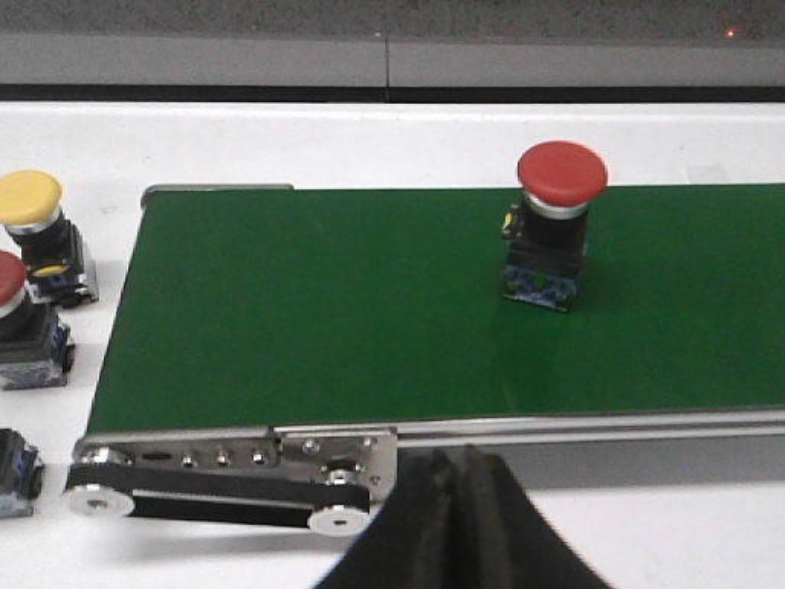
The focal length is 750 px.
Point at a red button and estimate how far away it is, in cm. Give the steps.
Location: (562, 174)
Edge pixels: (518, 173), (607, 173)
Size in the image = 607 - 518 = 89 px
Real size ~ 3.7 cm
Depth = focal length * real size / size in the image = 750 * 3.7 / 89 = 31.2 cm
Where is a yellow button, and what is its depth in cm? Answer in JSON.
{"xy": [22, 197], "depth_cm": 38.7}
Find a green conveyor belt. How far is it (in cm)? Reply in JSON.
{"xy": [277, 305], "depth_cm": 35.6}
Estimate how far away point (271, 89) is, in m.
0.57
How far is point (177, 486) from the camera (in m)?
0.31
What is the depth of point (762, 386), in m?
0.34
